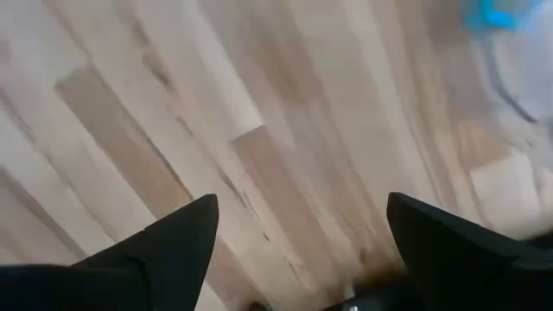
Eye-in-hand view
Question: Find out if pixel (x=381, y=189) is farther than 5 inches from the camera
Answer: yes

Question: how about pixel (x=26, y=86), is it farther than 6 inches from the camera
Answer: yes

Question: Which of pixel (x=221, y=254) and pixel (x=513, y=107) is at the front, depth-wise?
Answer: pixel (x=513, y=107)

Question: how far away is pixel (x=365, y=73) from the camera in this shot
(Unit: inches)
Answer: approx. 8.1 inches

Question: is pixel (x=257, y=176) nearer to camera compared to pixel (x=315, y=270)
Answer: yes

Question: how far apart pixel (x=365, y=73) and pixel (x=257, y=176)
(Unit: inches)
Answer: approx. 4.6 inches

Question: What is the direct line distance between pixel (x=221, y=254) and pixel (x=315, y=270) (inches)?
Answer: approx. 3.7 inches

